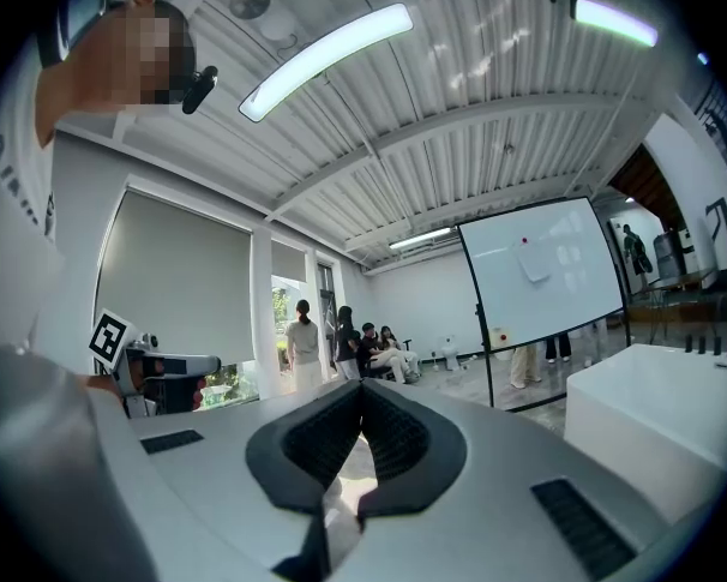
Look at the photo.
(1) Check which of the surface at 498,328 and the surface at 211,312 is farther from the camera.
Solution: the surface at 211,312
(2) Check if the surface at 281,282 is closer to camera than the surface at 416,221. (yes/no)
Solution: yes
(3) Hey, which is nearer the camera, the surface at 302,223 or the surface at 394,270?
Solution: the surface at 302,223
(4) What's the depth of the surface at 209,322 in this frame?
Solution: 1.61 m
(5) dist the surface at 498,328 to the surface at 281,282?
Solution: 2.78 m
